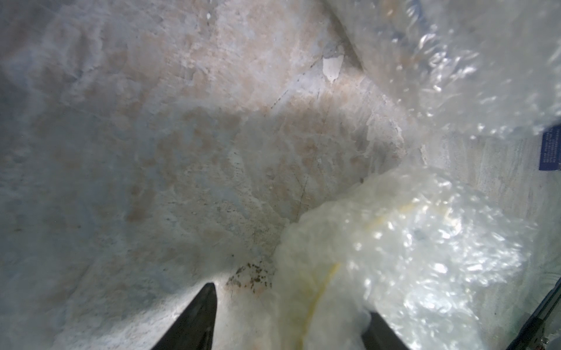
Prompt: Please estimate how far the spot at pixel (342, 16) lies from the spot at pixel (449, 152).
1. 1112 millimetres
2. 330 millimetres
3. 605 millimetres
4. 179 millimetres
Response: 4.

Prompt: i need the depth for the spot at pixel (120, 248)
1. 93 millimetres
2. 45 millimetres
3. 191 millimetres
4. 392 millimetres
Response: 1.

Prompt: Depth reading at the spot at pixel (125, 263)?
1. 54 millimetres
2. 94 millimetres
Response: 2.

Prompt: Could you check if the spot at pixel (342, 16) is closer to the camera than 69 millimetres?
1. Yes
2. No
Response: 2.

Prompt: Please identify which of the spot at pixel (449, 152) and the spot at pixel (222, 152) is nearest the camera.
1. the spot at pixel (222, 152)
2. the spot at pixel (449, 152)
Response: 1.

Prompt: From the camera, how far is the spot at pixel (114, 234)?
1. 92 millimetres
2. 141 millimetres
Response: 1.

